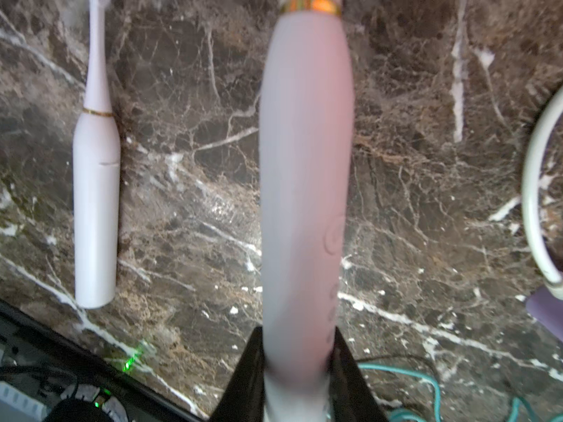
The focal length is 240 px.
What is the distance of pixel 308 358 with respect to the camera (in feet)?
0.21

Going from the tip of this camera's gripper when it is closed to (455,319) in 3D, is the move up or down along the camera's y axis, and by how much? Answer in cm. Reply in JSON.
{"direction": "down", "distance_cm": 2.8}

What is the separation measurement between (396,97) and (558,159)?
0.10 meters

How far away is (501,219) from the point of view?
0.471 ft

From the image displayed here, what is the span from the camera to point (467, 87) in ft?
0.41

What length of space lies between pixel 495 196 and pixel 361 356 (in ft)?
0.49

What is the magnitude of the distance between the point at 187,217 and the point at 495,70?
0.21m

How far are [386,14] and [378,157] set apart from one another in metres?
0.07

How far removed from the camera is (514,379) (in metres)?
0.18

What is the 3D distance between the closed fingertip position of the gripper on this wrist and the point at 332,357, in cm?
2.0

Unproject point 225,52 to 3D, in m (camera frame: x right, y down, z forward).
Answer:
(-0.033, -0.088, 0.141)

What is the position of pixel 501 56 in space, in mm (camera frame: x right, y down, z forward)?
(119, -78, 118)

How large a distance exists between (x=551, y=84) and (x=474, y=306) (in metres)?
0.14

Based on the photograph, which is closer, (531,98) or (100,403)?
(531,98)

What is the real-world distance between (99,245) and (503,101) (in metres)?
0.27

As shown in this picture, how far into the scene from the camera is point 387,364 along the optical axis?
7.57 inches

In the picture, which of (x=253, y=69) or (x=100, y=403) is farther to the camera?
(x=100, y=403)

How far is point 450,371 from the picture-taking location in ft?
0.61

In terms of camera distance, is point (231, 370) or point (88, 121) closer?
point (88, 121)

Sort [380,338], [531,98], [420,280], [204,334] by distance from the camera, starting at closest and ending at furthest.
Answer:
[531,98]
[420,280]
[380,338]
[204,334]

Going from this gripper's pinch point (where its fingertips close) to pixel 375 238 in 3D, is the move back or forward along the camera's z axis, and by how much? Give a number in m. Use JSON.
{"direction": "forward", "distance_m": 0.064}

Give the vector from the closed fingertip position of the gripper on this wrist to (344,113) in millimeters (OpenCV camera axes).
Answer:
(7, -67, -49)

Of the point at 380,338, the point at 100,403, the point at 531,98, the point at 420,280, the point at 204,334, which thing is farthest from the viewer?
the point at 100,403

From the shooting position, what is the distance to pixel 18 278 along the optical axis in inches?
8.87

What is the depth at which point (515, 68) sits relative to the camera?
0.12m

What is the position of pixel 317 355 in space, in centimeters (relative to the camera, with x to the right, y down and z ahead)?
(1.0, 3.7, 6.6)

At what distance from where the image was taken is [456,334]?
0.17 m
